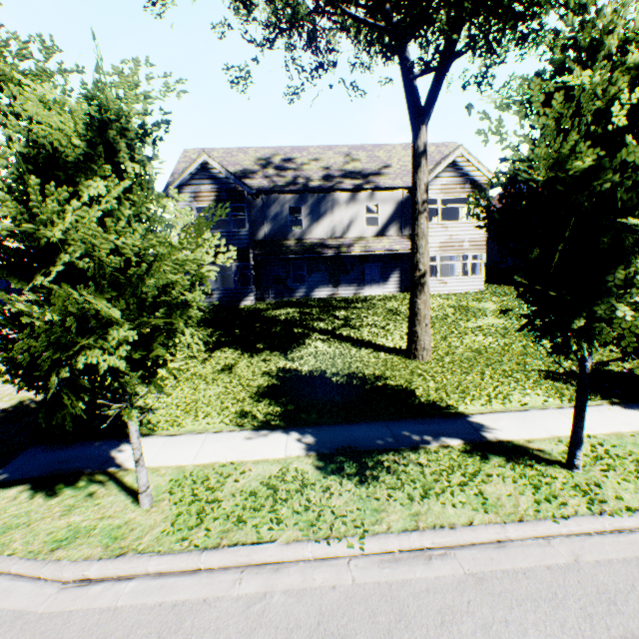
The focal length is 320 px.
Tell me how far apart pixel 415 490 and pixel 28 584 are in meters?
5.21

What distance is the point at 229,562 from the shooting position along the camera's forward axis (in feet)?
13.1

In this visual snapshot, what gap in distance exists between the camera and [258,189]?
20.2m

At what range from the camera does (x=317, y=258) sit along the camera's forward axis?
2119 centimetres

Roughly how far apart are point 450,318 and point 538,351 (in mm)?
4461

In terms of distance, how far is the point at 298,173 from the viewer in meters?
21.7

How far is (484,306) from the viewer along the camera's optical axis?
57.1 ft

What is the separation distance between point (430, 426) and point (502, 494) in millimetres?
2162

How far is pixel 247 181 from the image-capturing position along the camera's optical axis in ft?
68.5

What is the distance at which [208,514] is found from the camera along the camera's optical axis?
4.70 meters

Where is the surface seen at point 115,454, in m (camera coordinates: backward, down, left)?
(-6.43, 2.72, 4.11)

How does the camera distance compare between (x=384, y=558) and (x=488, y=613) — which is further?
(x=384, y=558)

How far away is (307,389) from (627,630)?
6906 millimetres

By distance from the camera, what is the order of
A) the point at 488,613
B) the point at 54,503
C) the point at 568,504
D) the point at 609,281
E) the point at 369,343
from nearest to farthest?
the point at 488,613 < the point at 609,281 < the point at 568,504 < the point at 54,503 < the point at 369,343

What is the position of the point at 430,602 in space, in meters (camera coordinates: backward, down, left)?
(-3.49, 3.09, -1.22)

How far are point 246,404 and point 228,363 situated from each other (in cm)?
296

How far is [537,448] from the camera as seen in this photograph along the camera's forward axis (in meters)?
5.94

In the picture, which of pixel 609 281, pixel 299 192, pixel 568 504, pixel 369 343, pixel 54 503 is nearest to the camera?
pixel 609 281

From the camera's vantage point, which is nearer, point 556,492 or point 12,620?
point 12,620

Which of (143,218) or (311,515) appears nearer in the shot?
(143,218)

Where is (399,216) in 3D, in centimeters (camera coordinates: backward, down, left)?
(-2108, -682, -530)

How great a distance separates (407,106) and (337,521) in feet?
38.5

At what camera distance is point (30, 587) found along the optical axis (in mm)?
3838
